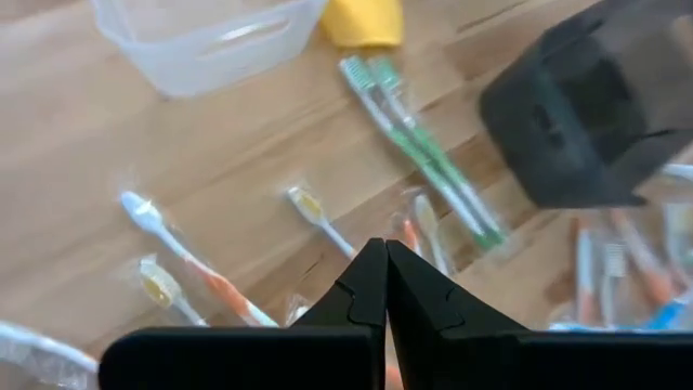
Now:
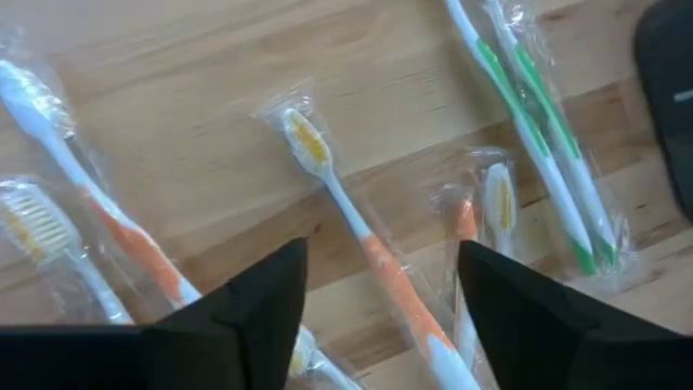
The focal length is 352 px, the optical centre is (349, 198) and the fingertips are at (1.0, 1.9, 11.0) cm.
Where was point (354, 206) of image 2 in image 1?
[342, 238]
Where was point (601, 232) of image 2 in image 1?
[489, 224]
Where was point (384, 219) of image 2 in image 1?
[361, 242]
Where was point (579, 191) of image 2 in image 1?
[469, 202]
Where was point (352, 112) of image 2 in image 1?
[329, 182]
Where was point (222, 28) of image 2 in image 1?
[243, 149]
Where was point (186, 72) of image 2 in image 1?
[228, 177]
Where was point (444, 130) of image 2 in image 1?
[384, 182]
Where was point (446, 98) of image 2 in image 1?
[381, 163]
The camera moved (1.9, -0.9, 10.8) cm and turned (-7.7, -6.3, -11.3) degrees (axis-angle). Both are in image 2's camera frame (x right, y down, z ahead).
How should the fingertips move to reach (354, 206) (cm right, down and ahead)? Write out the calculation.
Match in image 1: (342, 238)
Lens distortion: small
With the camera's turn undone = (342, 238) rotated by (7.7, 6.3, 11.3) degrees = (377, 193)
Disparity in x = 377 − 354 = 23 px
Pixels from centre = 377 − 349 = 28 px
Depth = (focal length × move right − pixels from centre × move ahead) ÷ disparity = (352 × 1.9 − 28 × 10.8) ÷ 23 = (668.8 − 302.4) ÷ 23 = 366.4 ÷ 23 = 15.9 cm
Right of the camera = (x − centre x) × depth ÷ focal length = (354 − 349) × 15.9 ÷ 352 = 0.2 cm
Down from the camera = (y − centre y) × depth ÷ focal length = (206 − 198) × 15.9 ÷ 352 = 0.4 cm
Offset = (right, down, depth) − fingertips = (0.2, 0.4, 15.9) − (1.0, 1.9, 11.0) = (-0.8, -1.5, 4.9) cm
If I closed now, would that point be between the fingertips? no
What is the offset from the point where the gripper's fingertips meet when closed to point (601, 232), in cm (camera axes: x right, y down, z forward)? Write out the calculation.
Match in image 1: (489, 224)
Lens distortion: small
With the camera's turn undone = (489, 224) rotated by (7.7, 6.3, 11.3) degrees = (531, 209)
Disparity in x = 531 − 601 = -70 px
Pixels from centre = 531 − 349 = 182 px
Depth = (focal length × move right − pixels from centre × move ahead) ÷ disparity = (352 × 1.9 − 182 × 10.8) ÷ (-70) = (668.8 − 1965.6) ÷ (-70) = -1296.8 ÷ (-70) = 18.5 cm
Right of the camera ≈ 13.4 cm
Down from the camera ≈ 1.8 cm
Offset = (right, down, depth) − fingertips = (13.4, 1.8, 18.5) − (1.0, 1.9, 11.0) = (12.4, -0.1, 7.5) cm
If I closed now, would that point be between the fingertips? no
